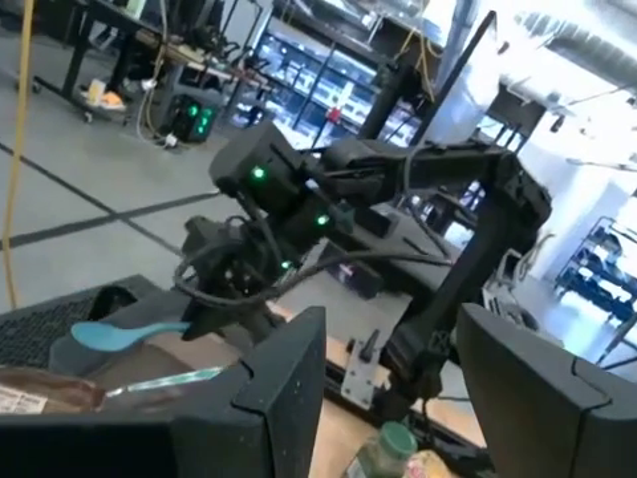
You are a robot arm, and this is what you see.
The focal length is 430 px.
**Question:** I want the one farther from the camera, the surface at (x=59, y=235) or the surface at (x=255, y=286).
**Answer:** the surface at (x=59, y=235)

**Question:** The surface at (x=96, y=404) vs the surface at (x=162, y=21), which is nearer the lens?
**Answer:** the surface at (x=96, y=404)

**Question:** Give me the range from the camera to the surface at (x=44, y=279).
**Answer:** 1.91 m

